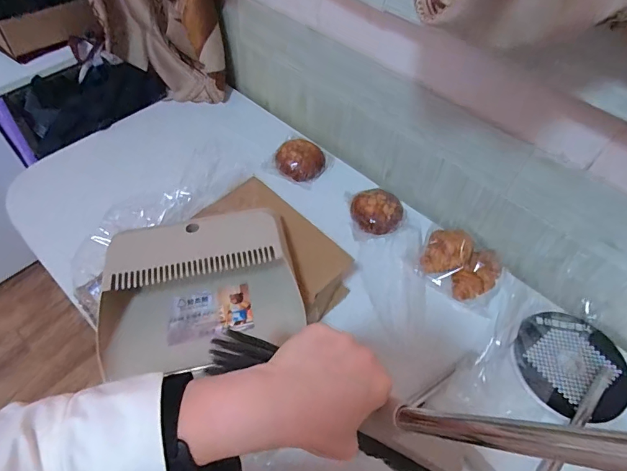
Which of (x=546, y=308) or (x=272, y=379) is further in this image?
(x=546, y=308)

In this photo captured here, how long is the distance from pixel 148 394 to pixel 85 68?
101.5cm

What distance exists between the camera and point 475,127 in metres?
0.686

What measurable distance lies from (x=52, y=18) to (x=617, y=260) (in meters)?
1.289

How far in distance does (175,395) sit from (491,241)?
0.688m

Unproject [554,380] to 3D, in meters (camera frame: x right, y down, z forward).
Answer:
(0.379, 0.228, 0.648)

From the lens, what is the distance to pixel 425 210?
849mm

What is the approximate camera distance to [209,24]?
93.6 centimetres

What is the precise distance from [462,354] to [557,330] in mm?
184

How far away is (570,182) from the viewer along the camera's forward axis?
0.613 meters

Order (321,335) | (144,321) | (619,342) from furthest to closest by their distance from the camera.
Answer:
(619,342)
(144,321)
(321,335)

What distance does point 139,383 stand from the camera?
0.895 ft

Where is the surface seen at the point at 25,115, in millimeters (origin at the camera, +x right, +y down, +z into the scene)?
(-699, -290, 1002)

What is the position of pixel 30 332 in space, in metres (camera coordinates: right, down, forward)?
(-0.965, 0.331, 1.403)

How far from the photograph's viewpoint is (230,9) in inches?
36.25

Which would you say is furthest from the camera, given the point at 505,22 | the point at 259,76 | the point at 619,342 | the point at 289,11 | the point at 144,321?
the point at 259,76

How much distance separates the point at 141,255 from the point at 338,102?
523 millimetres

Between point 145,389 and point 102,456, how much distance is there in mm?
42

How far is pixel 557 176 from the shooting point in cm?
62.1

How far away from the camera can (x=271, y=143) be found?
0.904 m

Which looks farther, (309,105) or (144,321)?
(309,105)

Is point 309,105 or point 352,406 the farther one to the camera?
point 309,105

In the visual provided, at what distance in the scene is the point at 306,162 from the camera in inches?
34.39
